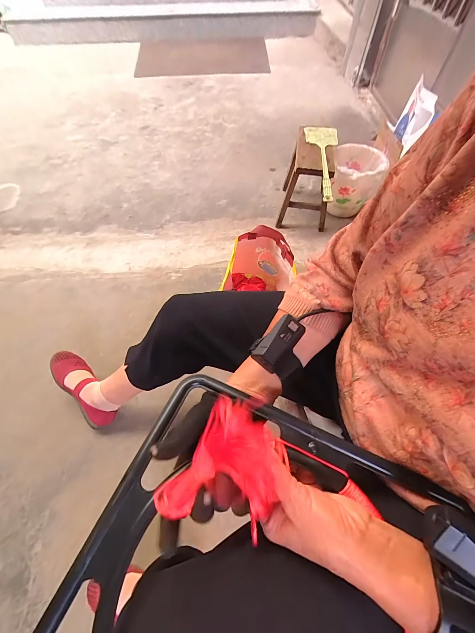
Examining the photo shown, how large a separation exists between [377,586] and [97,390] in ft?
2.27

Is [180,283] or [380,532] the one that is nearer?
[380,532]

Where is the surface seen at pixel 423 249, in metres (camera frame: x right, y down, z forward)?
(0.148, -0.053, 0.217)

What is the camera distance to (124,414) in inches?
31.41

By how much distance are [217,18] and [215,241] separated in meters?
1.18

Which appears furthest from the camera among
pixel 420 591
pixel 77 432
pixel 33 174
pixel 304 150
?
pixel 33 174

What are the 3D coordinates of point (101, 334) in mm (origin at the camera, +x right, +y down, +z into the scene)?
(-474, 64, 952)

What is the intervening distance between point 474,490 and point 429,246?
0.617ft

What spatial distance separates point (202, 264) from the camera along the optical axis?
1115 millimetres

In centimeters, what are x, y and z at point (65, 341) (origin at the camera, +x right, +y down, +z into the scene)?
(-57.1, 8.4, 90.5)

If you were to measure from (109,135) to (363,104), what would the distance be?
1.54 meters

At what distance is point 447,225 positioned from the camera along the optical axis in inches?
7.82

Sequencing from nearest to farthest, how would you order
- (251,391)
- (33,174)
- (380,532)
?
(380,532) → (251,391) → (33,174)

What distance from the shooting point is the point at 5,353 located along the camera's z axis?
0.88 m

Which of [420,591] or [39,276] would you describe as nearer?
[420,591]

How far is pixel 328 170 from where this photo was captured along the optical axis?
964 millimetres

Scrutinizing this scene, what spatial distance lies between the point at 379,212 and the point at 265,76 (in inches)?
74.17

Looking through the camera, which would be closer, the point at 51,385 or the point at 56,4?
the point at 51,385

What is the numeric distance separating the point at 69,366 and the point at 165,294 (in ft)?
1.32

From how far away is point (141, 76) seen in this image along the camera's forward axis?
1725 mm

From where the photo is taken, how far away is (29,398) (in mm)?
821

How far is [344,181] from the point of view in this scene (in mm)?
1098

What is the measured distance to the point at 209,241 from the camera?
1192mm
